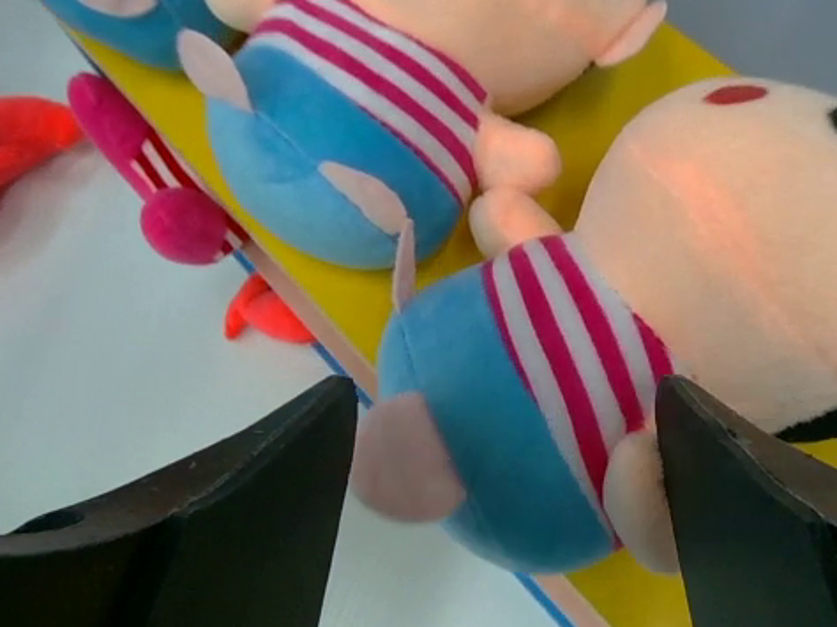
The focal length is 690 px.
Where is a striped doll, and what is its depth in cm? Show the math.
Position in the image: (343, 126)
Opposite edges: (183, 38), (463, 207)
Size in the image = √((463 − 183)² + (207 − 38)²) = 327 px
True size ≈ 9.4 cm
Depth = focal length × true size ÷ size in the image = 690 × 9.4 ÷ 327 = 19.8 cm
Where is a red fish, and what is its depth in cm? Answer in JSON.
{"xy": [6, 135], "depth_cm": 54.9}
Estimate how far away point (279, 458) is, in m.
0.098
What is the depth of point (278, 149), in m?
0.203
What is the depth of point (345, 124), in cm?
20.2
